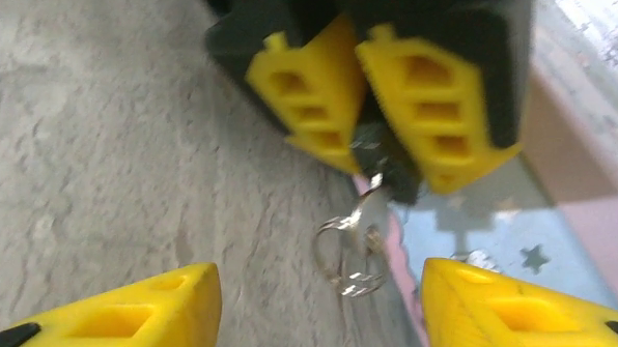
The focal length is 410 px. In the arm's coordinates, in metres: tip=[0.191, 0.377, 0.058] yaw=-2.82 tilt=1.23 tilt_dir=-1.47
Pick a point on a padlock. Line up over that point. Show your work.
Padlock: pixel (399, 181)
Spot straight below the gripper: (252, 326)
Offset right in the image ≈ 0.014 m
Offset up in the image ≈ 0.022 m
Image right, in the arm's axes = (cos(yaw), sin(yaw)) = (cos(-2.82), sin(-2.82)) = (-0.949, -0.316)
Image up, in the arm's axes = (-sin(yaw), cos(yaw)) = (0.316, -0.949)
Move = offset right × image right + offset up × image up = 0.014 × (-0.949, -0.316) + 0.022 × (0.316, -0.949) = (-0.006, -0.025) m
Target = tip + move = (0.191, 0.377) + (-0.006, -0.025) = (0.185, 0.352) m
Length of the move = √((-0.006)² + (-0.025)²) = 0.026 m
Lined up before moving (within 0.02 m)? 0.026 ≥ 0.02, so no
